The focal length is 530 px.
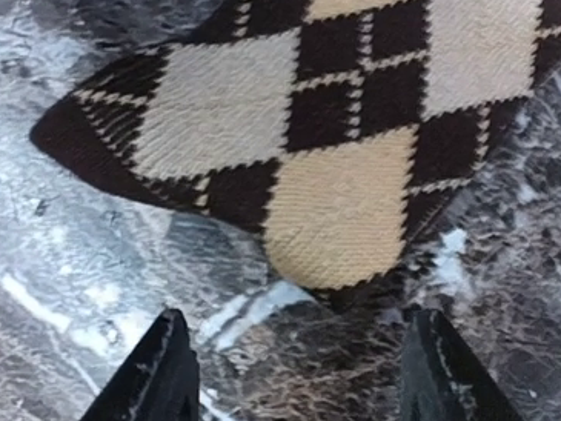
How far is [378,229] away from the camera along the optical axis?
0.380 feet

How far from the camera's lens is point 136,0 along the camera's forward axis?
13.7 cm

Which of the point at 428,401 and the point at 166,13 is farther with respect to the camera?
the point at 166,13

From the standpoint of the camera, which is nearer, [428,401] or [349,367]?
[428,401]

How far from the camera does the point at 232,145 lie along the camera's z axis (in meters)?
0.12

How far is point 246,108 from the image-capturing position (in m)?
0.12

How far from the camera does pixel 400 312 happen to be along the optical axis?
136 mm

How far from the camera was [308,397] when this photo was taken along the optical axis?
13.6 cm

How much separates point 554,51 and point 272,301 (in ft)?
0.33

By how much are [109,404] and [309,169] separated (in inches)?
2.89

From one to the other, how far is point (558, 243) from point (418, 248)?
0.139 feet

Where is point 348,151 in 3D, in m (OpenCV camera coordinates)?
(0.016, -0.014, 0.120)

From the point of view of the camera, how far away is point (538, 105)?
0.447 ft

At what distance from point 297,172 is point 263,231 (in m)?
0.01

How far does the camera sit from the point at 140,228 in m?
0.14

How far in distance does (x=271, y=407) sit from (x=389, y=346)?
0.04 m

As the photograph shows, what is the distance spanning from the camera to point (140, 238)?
0.14 metres

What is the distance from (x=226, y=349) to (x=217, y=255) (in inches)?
0.99

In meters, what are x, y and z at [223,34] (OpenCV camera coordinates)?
(-0.014, -0.044, 0.126)

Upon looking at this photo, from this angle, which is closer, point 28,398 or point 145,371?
point 145,371

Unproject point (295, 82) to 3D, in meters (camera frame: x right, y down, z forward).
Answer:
(0.004, -0.030, 0.122)
